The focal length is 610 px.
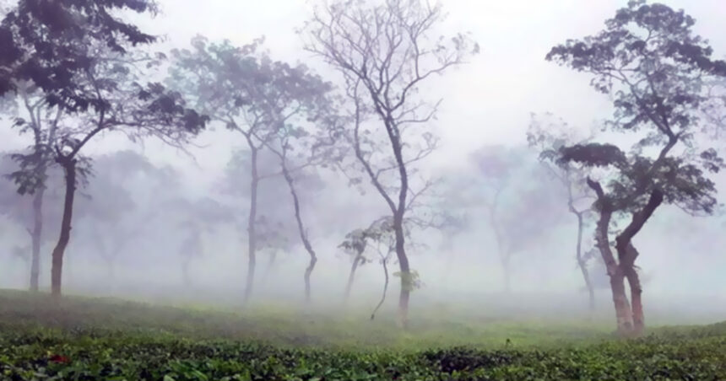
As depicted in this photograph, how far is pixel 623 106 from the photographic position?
30391 mm

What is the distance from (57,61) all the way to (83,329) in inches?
387

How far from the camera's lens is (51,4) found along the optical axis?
1934 cm

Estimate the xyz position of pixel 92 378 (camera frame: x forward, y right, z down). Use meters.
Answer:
(7.53, -3.35, 2.33)

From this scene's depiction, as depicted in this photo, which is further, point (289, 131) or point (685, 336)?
point (289, 131)

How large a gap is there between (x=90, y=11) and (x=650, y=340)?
21.2 meters

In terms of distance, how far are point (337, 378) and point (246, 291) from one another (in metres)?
41.7

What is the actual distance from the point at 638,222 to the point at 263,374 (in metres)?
22.5

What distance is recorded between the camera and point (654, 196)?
25562 millimetres

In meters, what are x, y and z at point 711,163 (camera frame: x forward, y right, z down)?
(28.48, 16.34, -1.25)

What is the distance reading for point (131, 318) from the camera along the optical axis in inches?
1020

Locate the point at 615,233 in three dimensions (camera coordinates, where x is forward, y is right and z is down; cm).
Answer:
(3784, 1576, 266)

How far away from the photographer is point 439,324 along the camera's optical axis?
37656 mm

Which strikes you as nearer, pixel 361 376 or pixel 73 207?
pixel 361 376

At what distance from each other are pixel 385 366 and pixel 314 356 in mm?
1680

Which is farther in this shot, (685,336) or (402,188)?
(402,188)

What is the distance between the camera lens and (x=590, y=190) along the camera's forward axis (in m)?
49.5

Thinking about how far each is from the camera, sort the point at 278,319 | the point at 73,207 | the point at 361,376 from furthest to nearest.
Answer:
the point at 73,207, the point at 278,319, the point at 361,376

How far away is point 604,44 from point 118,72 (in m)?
23.5

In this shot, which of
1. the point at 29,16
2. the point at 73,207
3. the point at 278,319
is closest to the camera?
the point at 29,16

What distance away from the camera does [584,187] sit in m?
48.5

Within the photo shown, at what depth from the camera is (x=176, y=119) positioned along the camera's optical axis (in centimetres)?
2878

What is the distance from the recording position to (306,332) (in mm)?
28844
